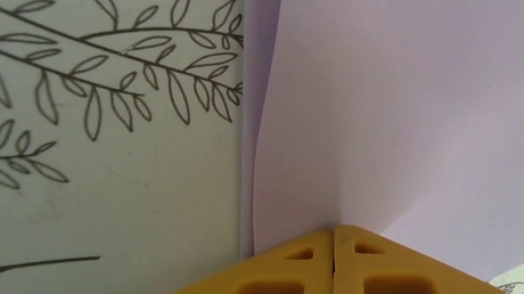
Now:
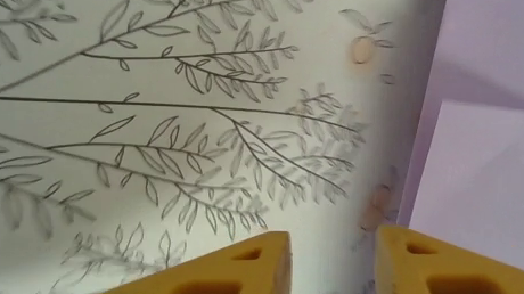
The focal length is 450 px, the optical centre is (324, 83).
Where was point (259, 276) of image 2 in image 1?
on the gripper
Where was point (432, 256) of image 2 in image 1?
on the gripper
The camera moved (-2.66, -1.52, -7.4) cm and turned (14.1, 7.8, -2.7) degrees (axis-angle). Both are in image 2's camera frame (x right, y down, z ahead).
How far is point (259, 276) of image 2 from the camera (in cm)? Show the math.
Match in image 1: it moves with the camera, so can't triangulate
Depth ≈ 7.1 cm
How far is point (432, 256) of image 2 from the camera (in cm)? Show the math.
Match in image 1: it moves with the camera, so can't triangulate
Depth ≈ 7.6 cm
